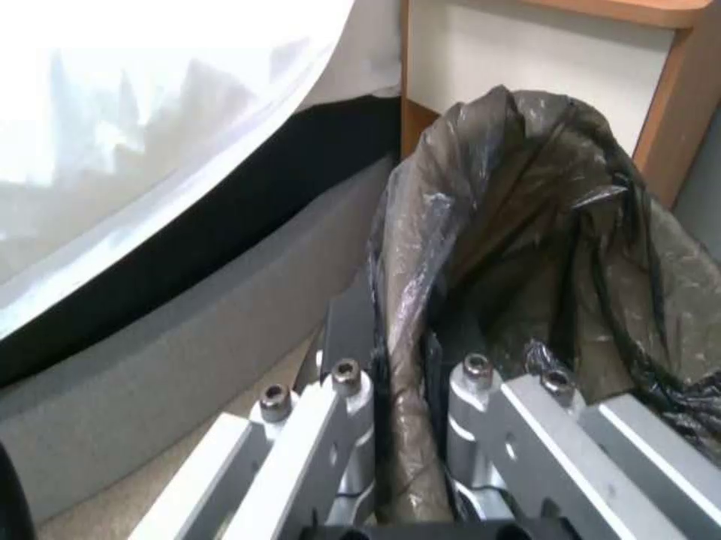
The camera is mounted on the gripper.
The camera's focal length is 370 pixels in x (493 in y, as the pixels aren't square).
The z-distance from the camera to the point at <75, 370> is 44.4 cm.
The image puts the point at <688, 307> at a depth of 16.5 cm.
Of the point at <618, 242> and the point at <284, 79>, the one farther from the camera is the point at <284, 79>.
Between the point at <305, 67> and the point at <62, 105>, the greater distance from the camera belongs to the point at <305, 67>.
The distance between the camera and the point at <324, 233> comes out to 65.3 cm.
